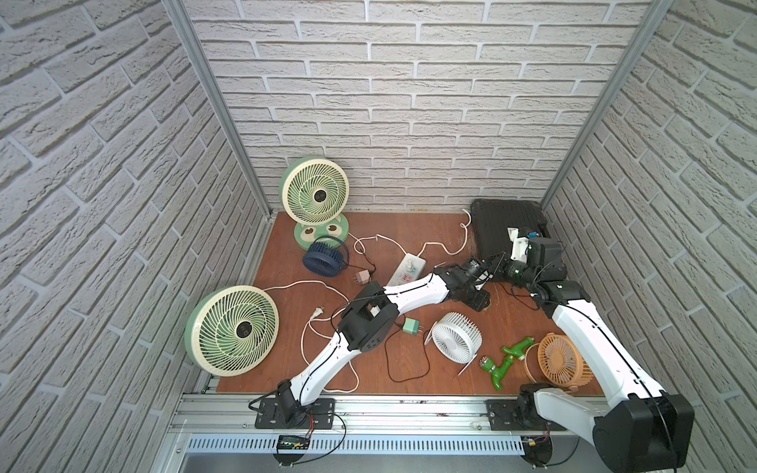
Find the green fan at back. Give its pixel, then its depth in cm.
(314, 189), 93.0 cm
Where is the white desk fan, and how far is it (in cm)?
(456, 337), 76.7 cm
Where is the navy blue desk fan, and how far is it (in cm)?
(322, 258), 92.9 cm
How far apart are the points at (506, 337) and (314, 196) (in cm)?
76.0
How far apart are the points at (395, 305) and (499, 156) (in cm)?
76.5
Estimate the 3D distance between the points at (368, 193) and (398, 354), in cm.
64.4
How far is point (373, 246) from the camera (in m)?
1.11
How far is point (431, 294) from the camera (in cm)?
66.3
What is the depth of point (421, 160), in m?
1.08
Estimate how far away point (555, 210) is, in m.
1.17
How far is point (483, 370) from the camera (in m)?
0.82
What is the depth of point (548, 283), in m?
0.58
